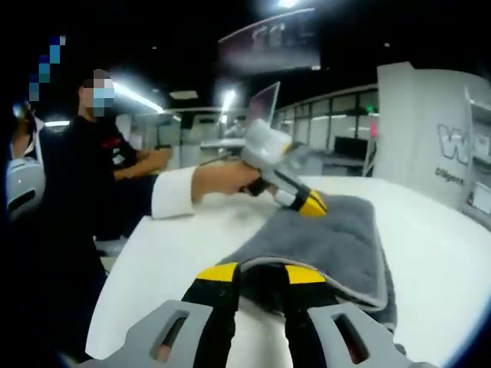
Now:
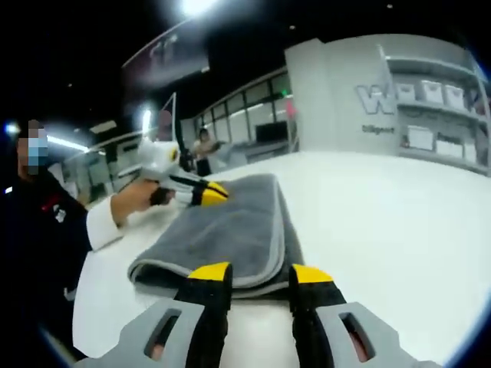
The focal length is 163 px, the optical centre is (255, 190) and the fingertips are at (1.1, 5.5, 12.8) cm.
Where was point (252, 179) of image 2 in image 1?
[351, 200]
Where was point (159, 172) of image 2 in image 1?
[266, 162]
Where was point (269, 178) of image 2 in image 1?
[368, 205]
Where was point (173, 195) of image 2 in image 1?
[272, 190]
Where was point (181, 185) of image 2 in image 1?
[285, 184]
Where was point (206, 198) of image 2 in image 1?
[307, 207]
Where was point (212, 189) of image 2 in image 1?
[314, 199]
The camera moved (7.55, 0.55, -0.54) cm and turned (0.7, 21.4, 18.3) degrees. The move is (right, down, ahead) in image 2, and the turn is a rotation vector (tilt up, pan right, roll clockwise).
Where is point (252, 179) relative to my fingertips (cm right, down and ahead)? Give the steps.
Match in image 1: (351, 200)
Lens distortion: too large to triangulate
Depth by eye ≈ 36.1 cm
Right of the camera ≈ -0.5 cm
Down from the camera ≈ -2.6 cm
From the fingertips = (right, down, depth) − fingertips = (-0.5, -2.6, 36.1) − (1.1, 5.5, 12.8) = (-1.6, -8.1, 23.3) cm
Between the fingers? no
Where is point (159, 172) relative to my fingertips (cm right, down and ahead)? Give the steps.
Match in image 1: (266, 162)
Lens distortion: too large to triangulate
Depth by eye ≈ 25.4 cm
Right of the camera ≈ -17.0 cm
Down from the camera ≈ -3.2 cm
From the fingertips = (right, down, depth) − fingertips = (-17.0, -3.2, 25.4) − (1.1, 5.5, 12.8) = (-18.1, -8.7, 12.6) cm
Between the fingers? no
